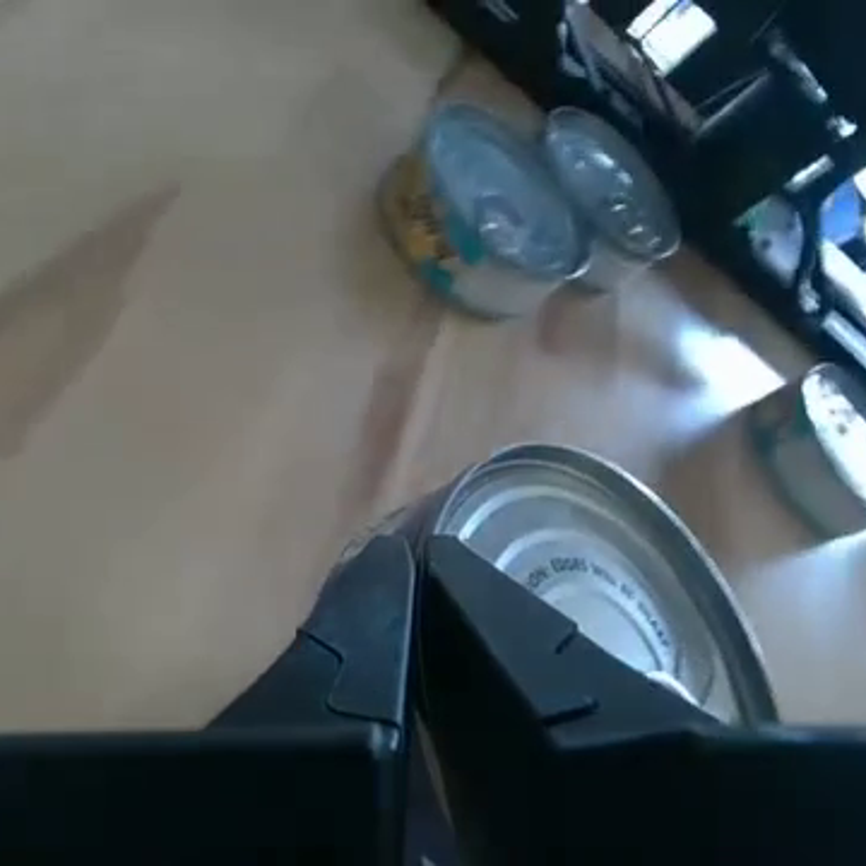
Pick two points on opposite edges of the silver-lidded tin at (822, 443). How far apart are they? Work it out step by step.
Actual span ≈ 7.8 cm
Opposite edges: (793, 383), (865, 528)
Span in the image = sqrt((865 - 793)^2 + (528 - 383)^2) = 162 px
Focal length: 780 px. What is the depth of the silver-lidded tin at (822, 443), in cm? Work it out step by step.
Distance = focal length * actual span / span in the image = 780 * 7.8 / 162 = 37.6 cm
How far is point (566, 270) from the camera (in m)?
0.308
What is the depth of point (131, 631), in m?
0.180
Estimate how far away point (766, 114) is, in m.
0.420
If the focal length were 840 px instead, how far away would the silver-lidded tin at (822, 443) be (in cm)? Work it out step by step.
Distance = focal length * actual span / span in the image = 840 * 7.8 / 162 = 40.4 cm
